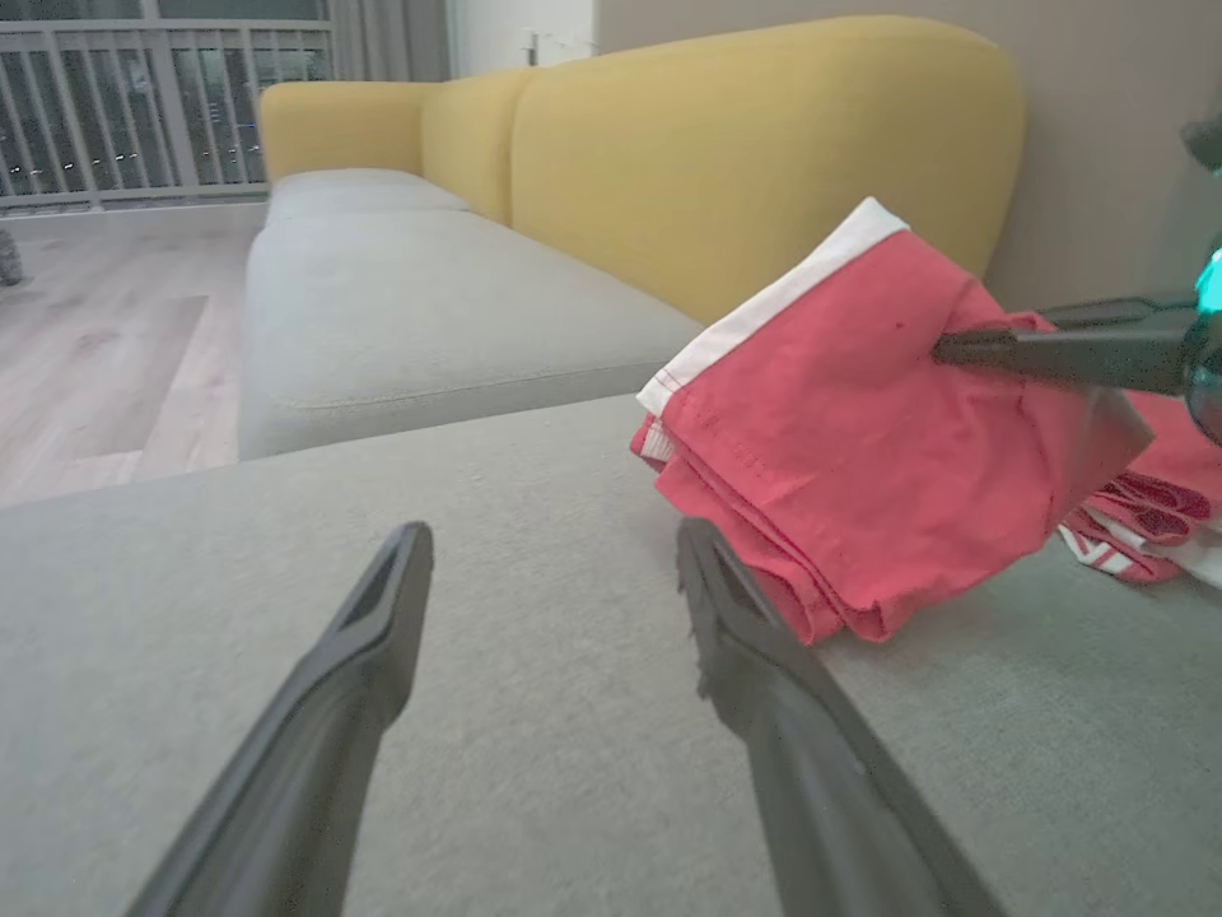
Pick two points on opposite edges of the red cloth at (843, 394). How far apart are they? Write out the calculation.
Actual size: about 14.8 cm
Edge pixels: (752, 298), (1006, 566)
Apparent size = sqrt((1006 - 752)^2 + (566 - 298)^2) = 369 px
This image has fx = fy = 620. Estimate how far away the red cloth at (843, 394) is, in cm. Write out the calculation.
Depth = focal length * actual size / apparent size = 620 * 14.8 / 369 = 24.9 cm
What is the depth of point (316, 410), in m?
0.583
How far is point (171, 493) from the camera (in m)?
0.384
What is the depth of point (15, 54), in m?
2.910
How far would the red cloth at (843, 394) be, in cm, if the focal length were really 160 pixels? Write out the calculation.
Depth = focal length * actual size / apparent size = 160 * 14.8 / 369 = 6.4 cm
